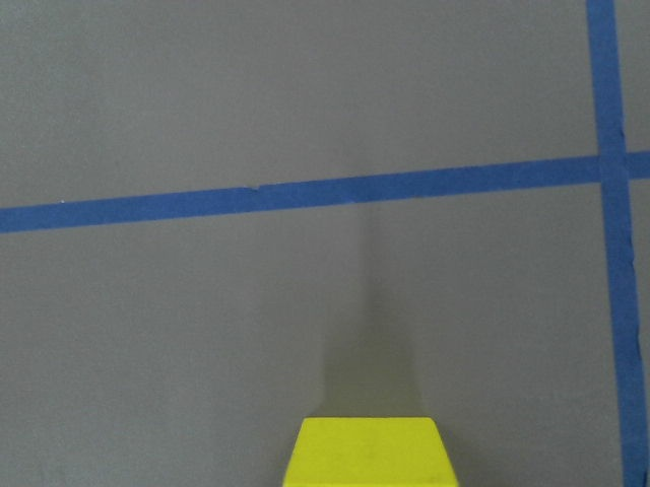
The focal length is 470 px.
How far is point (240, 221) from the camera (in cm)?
18.4
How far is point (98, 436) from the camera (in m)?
0.19
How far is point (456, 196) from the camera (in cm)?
17.7
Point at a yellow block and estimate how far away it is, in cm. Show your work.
Location: (339, 451)
Endpoints: (294, 451), (445, 451)
Size in the image = 445 - 294 = 151 px
Real size: about 4.8 cm
Distance from the camera = focal length * real size / size in the image = 470 * 4.8 / 151 = 14.9 cm
